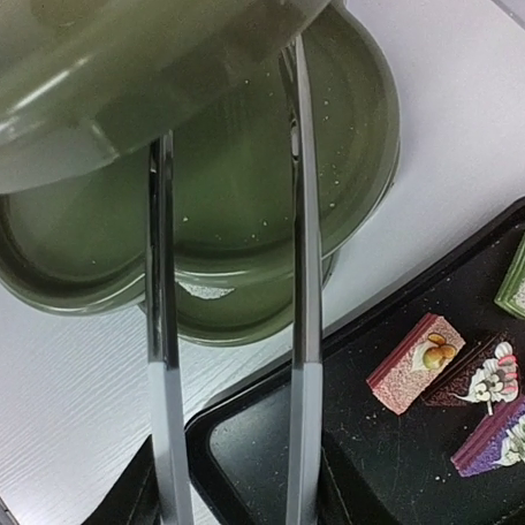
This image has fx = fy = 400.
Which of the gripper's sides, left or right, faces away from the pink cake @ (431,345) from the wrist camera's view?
Left
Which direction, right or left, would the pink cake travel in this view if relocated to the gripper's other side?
Left
